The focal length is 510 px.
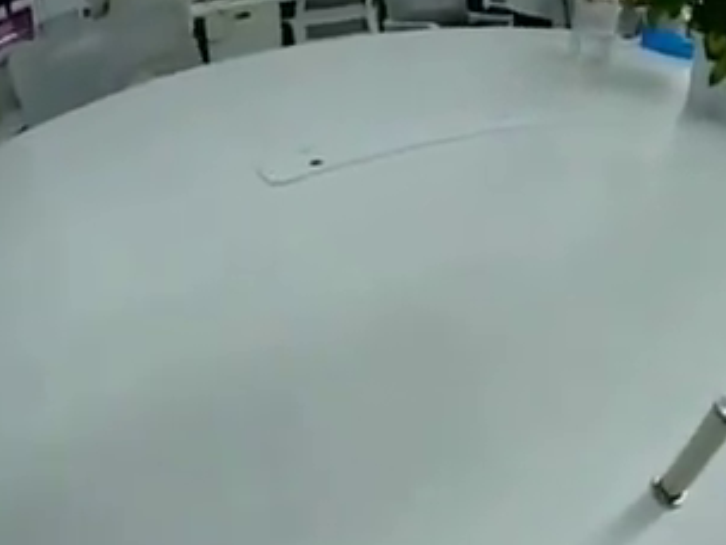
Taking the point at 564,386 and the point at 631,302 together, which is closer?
the point at 564,386

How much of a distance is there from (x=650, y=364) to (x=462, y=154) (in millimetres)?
271

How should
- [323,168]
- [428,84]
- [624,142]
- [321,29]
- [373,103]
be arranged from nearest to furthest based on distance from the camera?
1. [323,168]
2. [624,142]
3. [373,103]
4. [428,84]
5. [321,29]

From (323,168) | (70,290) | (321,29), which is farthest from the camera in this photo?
(321,29)

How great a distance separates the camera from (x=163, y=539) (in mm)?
172

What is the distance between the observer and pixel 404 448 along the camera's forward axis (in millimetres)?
200

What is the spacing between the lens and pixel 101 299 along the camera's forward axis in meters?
0.305

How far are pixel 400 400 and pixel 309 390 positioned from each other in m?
0.043

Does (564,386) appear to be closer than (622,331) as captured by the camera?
Yes

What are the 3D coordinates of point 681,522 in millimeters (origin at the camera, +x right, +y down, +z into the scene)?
(127, 97, 155)

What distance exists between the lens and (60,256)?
360 mm

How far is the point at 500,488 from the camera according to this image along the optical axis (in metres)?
0.180

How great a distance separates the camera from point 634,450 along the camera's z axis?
187 mm

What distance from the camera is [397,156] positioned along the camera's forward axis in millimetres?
442

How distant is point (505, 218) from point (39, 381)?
1.050ft

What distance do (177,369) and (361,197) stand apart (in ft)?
0.631

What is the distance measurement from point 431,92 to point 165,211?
37.1 centimetres

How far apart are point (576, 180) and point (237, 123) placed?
37.1cm

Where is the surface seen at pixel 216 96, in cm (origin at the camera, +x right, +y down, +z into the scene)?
(-21.3, -25.5, 67.6)

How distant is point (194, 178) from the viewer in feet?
1.445

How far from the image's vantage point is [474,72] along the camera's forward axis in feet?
2.316

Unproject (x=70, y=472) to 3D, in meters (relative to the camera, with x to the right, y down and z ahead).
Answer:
(-0.144, 0.084, 0.199)

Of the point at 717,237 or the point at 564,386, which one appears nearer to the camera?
the point at 564,386
